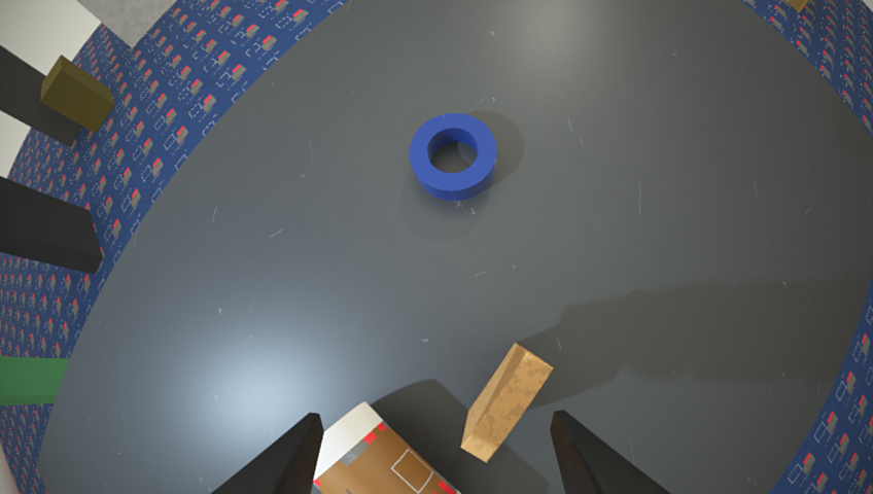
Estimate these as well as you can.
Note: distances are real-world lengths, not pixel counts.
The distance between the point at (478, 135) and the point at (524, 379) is 14.8 centimeters.
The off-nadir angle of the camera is 14 degrees.
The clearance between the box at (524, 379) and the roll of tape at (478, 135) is 9.5 centimeters.
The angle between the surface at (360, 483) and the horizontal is 15 degrees.
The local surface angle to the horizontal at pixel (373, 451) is 50 degrees.
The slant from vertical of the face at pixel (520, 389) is 90 degrees.
